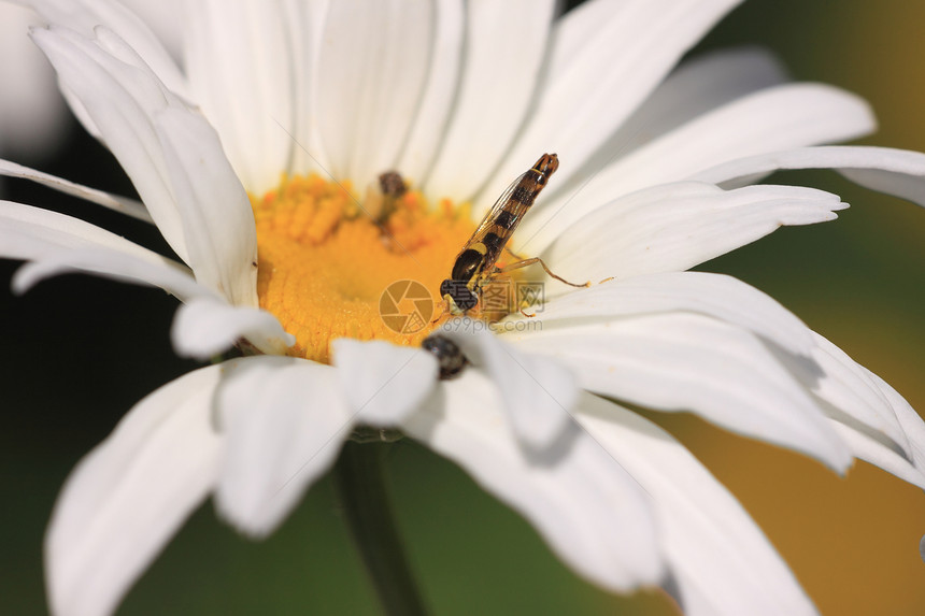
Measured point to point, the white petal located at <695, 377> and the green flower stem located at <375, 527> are 0.8 inches apart.
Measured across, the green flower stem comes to 0.1 inches.
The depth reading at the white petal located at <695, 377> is 2.8 inches.
